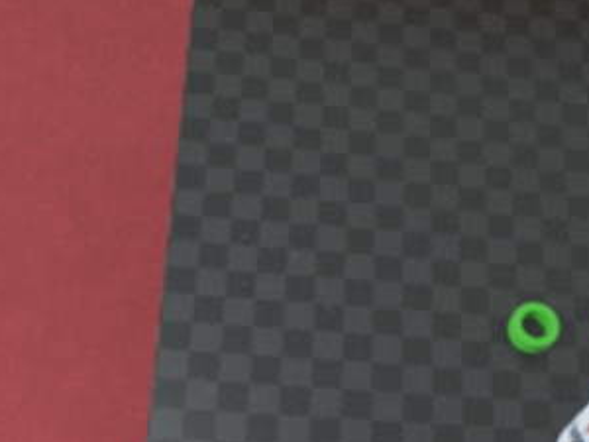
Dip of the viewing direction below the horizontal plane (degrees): 61 degrees
